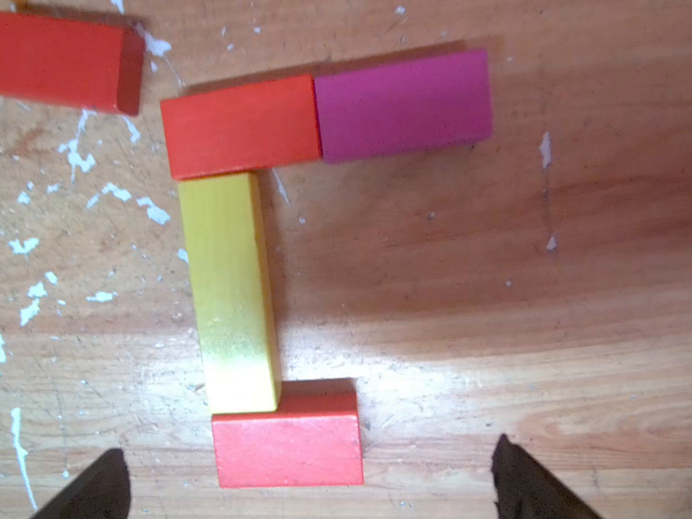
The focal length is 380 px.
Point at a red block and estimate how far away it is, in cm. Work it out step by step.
Pixel: (289, 443)
Edge pixels: (214, 445), (359, 438)
Size in the image = sqrt((359 - 214)^2 + (445 - 438)^2) = 145 px
Physical size ≈ 5.9 cm
Depth = focal length * physical size / size in the image = 380 * 5.9 / 145 = 15.5 cm
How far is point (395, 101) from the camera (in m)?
0.135
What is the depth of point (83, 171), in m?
0.167
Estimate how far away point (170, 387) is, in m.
0.173
